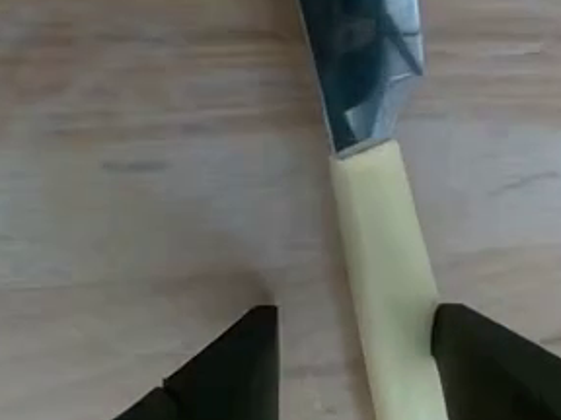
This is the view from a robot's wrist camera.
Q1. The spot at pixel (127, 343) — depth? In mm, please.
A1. 88 mm

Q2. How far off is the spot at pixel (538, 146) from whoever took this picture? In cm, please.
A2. 9.0 cm

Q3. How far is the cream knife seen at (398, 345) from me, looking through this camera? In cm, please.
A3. 9.2 cm

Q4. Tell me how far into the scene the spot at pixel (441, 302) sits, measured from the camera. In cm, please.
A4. 10.2 cm

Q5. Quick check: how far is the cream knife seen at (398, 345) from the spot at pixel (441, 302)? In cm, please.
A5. 1.5 cm

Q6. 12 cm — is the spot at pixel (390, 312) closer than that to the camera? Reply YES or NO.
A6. YES

